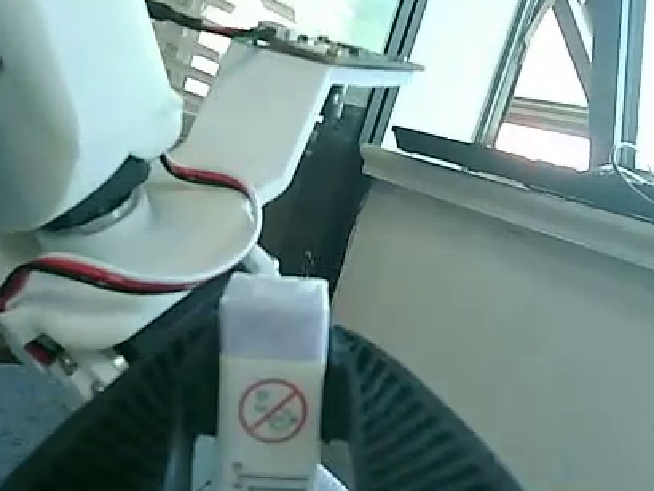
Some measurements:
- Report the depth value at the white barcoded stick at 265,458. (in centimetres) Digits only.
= 11.4
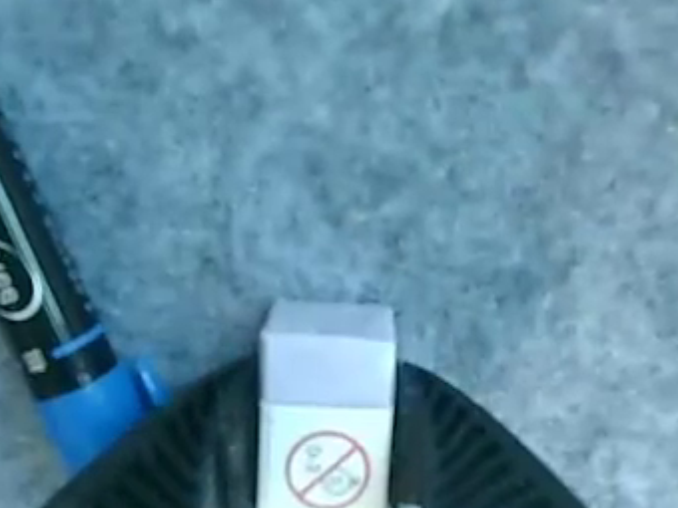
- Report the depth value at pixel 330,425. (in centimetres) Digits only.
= 10.7
